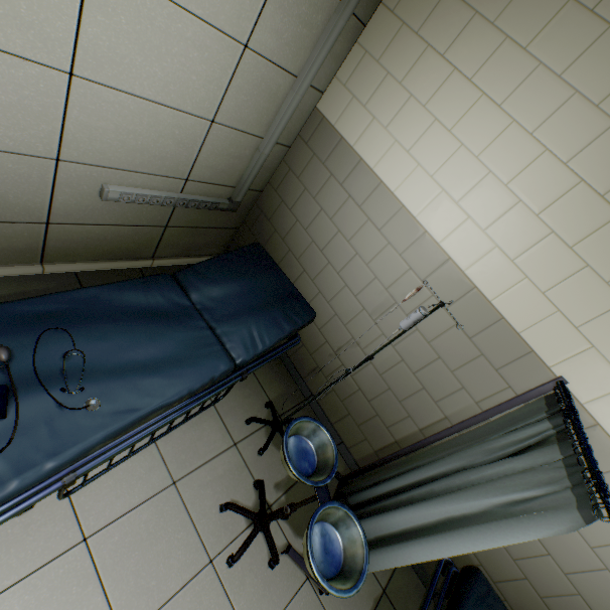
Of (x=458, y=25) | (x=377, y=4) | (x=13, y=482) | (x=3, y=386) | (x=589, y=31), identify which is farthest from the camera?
(x=377, y=4)

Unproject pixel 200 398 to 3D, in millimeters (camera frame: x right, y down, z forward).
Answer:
(-585, 524, 1821)

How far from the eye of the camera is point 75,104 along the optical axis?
1.67 metres

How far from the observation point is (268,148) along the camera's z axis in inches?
103

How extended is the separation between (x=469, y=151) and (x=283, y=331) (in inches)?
64.2

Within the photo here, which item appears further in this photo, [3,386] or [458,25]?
[458,25]

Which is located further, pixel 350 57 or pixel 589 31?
pixel 350 57

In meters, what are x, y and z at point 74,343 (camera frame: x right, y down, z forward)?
(-1.02, 0.17, 1.44)

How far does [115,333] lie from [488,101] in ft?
8.01

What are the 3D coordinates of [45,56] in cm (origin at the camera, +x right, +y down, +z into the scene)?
(-117, -112, 146)

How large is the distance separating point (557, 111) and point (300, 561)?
10.1 feet

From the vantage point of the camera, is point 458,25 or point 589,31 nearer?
point 589,31

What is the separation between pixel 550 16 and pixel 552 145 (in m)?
0.64

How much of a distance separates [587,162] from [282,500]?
285 cm

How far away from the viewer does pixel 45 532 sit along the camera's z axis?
1624 millimetres

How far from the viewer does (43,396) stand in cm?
128

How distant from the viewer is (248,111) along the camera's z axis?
2.28 metres

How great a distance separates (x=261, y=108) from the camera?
2320mm

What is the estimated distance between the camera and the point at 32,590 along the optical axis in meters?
1.49

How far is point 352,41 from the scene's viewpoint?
2295mm

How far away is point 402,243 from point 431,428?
55.4 inches

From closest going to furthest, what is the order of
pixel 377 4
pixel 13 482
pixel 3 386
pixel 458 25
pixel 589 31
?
pixel 13 482
pixel 3 386
pixel 589 31
pixel 458 25
pixel 377 4

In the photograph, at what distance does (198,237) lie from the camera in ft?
10.2
